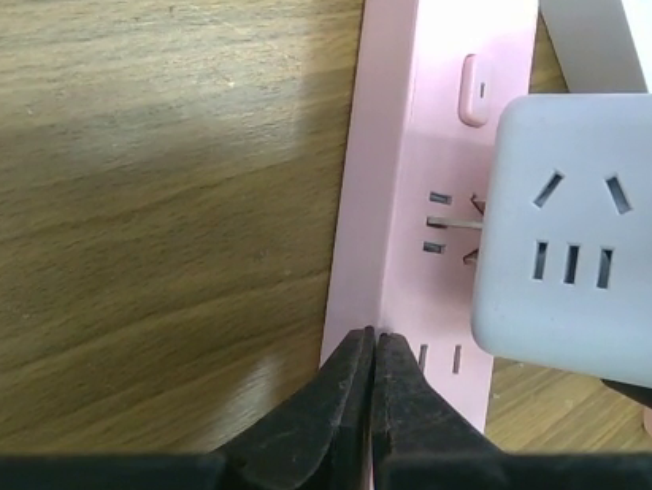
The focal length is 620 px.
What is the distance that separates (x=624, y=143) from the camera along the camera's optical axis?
0.11 m

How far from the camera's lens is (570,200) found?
0.12 meters

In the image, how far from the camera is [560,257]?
0.12 meters

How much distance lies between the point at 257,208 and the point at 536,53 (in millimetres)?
121

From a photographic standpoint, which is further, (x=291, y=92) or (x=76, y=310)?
(x=291, y=92)

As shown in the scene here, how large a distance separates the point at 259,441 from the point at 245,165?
0.09 meters

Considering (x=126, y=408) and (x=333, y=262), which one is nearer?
(x=126, y=408)

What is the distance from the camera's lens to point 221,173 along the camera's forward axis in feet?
0.50

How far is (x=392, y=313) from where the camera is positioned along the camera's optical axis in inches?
5.89

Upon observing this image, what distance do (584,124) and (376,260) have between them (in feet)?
0.19

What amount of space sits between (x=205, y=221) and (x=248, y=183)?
0.01 metres

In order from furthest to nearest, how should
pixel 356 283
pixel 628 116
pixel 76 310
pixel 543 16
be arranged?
1. pixel 543 16
2. pixel 356 283
3. pixel 76 310
4. pixel 628 116

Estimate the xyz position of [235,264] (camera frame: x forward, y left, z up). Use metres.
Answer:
(0.157, 0.022, -0.005)

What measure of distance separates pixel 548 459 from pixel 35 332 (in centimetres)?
12.4

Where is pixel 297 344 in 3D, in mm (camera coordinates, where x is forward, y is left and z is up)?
(167, 7, -27)

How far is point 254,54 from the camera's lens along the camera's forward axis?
15.6cm

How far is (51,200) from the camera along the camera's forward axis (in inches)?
5.28

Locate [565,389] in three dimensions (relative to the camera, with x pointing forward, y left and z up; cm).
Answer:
(23.5, -9.5, -5.7)

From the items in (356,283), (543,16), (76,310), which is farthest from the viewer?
(543,16)

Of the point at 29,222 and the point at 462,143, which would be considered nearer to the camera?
the point at 29,222

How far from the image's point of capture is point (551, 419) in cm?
23.1

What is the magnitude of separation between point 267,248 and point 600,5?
13.5 cm

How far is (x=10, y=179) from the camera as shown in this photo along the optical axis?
5.12 inches
